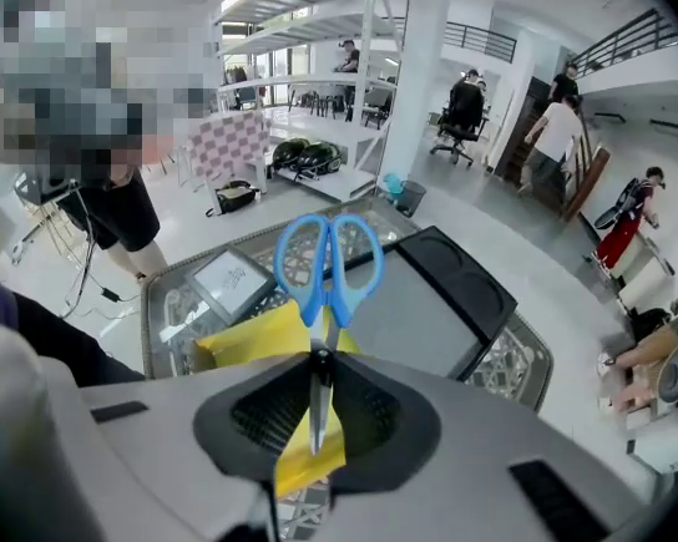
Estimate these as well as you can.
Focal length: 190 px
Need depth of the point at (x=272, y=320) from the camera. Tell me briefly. The z-distance from the camera to the point at (x=272, y=320) is 9 inches.
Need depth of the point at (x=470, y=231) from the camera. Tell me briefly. The z-distance from the camera to the point at (x=470, y=231) is 60 inches.
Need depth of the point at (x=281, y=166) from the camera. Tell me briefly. The z-distance from the camera to the point at (x=281, y=166) is 64 inches.
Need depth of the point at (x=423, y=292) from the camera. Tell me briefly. The z-distance from the camera to the point at (x=423, y=292) is 10 inches.
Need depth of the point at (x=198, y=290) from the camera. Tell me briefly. The z-distance from the camera to the point at (x=198, y=290) is 11 inches.
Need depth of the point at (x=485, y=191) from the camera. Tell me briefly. The z-distance from the camera to the point at (x=485, y=191) is 66 inches.
